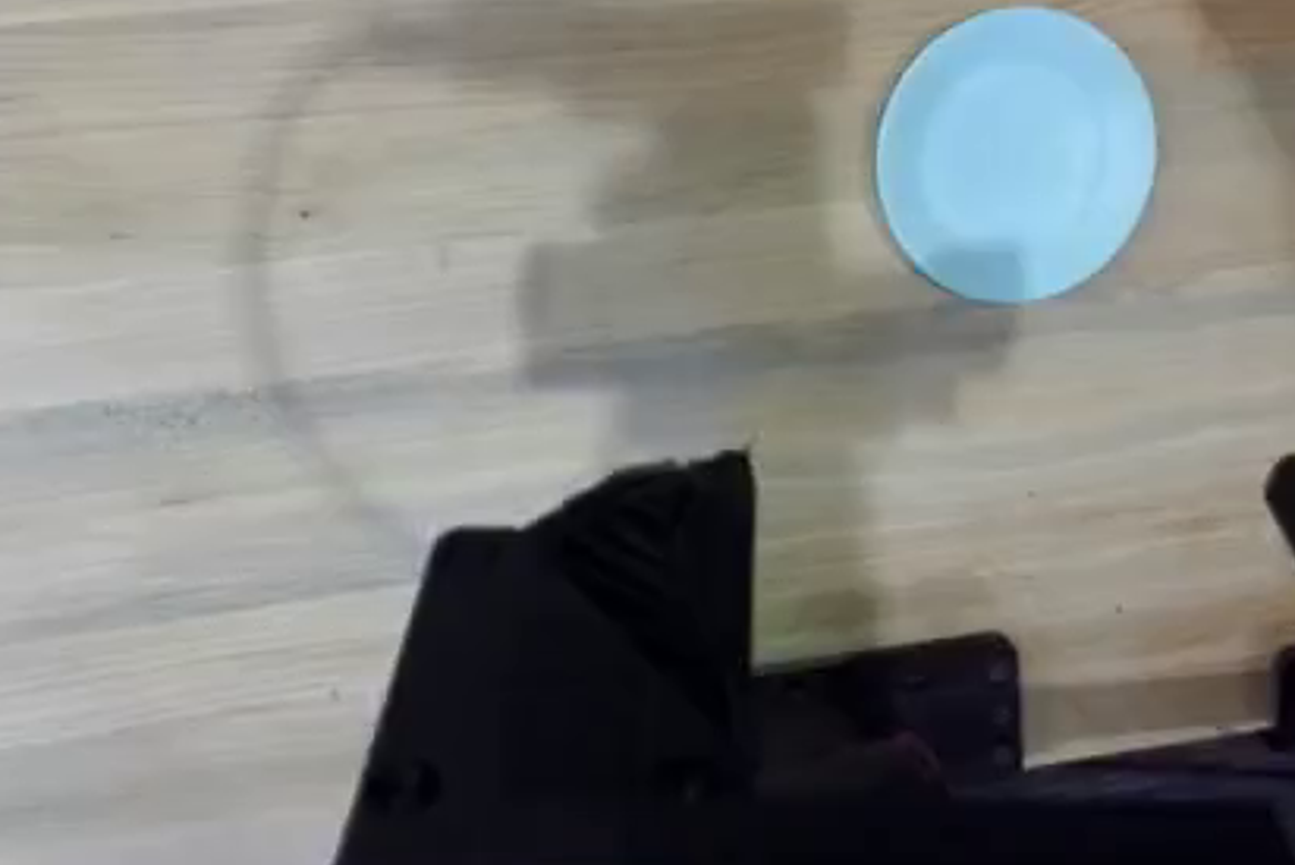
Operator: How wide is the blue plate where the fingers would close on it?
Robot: 114mm
